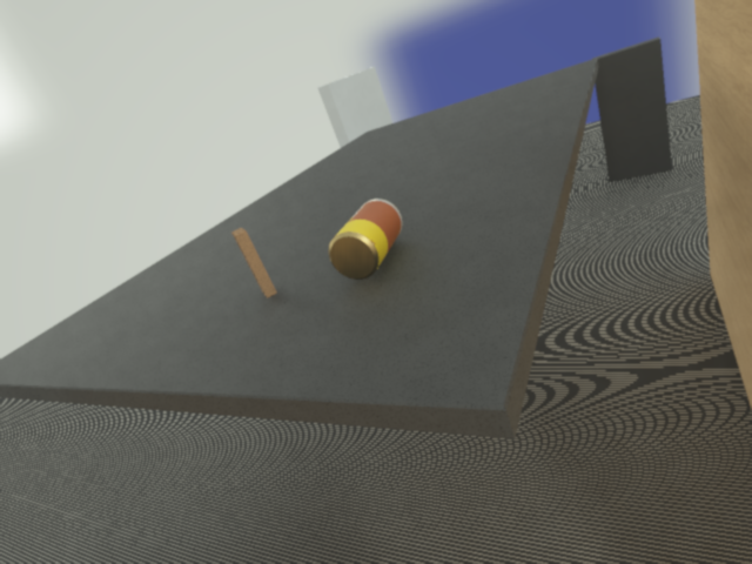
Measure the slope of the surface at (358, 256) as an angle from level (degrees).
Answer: 90
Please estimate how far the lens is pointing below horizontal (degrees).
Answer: 23
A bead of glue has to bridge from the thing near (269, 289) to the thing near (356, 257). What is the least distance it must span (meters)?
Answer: 0.105
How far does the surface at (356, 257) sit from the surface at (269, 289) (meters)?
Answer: 0.151
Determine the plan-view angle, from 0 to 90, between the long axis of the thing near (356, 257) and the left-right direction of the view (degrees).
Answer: 71
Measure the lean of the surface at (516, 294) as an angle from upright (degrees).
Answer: 90
